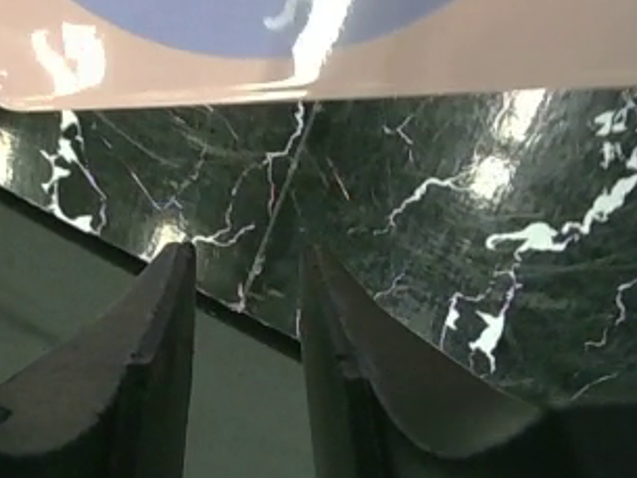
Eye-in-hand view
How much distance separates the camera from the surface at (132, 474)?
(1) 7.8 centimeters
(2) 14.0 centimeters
1
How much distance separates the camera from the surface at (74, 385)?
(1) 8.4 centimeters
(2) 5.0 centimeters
1
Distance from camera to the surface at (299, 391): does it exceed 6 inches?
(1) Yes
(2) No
1
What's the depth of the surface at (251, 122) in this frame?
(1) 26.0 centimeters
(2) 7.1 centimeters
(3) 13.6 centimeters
1
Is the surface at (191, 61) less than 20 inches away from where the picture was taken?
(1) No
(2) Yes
2
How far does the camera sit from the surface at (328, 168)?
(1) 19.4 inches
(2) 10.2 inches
2
